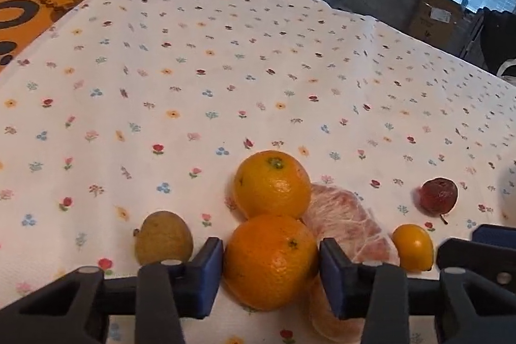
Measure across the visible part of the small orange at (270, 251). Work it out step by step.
Actual size ≈ 3.9 cm
Endpoints: (270, 215), (270, 310)
Apparent size = 310 - 215 = 95 px
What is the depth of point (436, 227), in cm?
23.1
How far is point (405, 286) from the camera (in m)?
0.089
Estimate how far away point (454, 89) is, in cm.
39.9
